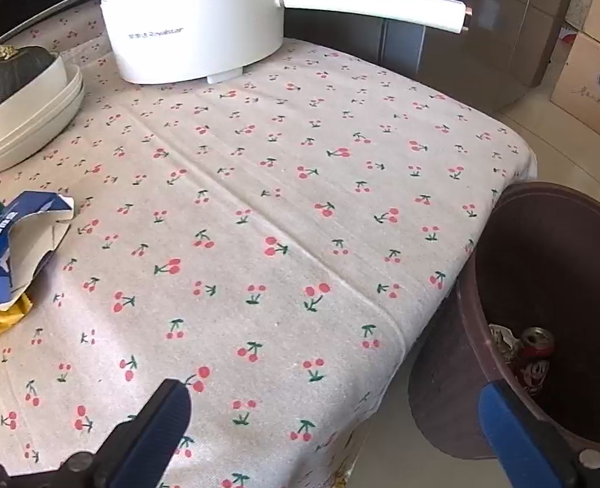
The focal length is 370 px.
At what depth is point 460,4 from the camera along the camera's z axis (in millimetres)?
295

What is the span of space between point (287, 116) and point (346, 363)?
227 mm

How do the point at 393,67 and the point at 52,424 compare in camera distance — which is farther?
the point at 393,67

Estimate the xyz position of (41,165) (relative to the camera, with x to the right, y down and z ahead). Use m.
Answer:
(-0.261, -0.086, 0.296)

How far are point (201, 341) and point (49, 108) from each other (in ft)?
0.984

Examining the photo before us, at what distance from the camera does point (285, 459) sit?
0.141m

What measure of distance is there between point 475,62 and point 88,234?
652 mm

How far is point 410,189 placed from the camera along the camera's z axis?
0.246 m

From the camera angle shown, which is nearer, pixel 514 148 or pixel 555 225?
pixel 514 148

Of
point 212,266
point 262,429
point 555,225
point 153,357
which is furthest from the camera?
point 555,225

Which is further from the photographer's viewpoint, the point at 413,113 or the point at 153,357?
the point at 413,113

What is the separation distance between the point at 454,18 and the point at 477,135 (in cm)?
14.0

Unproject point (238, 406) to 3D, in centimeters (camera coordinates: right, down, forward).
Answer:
(-3.0, 7.4, 15.6)

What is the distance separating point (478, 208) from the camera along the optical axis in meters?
0.232

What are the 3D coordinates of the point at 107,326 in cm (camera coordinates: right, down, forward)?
(-11.2, 4.4, 18.7)

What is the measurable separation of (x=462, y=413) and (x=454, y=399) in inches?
0.68

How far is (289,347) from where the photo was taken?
0.572 ft

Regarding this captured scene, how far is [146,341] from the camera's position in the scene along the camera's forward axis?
17.9cm

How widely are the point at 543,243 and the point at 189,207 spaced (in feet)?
1.152

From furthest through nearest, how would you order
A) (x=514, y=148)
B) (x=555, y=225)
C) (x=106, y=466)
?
(x=555, y=225)
(x=514, y=148)
(x=106, y=466)

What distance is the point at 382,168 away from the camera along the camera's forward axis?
261mm

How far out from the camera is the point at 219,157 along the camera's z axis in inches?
10.90

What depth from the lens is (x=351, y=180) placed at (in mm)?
253
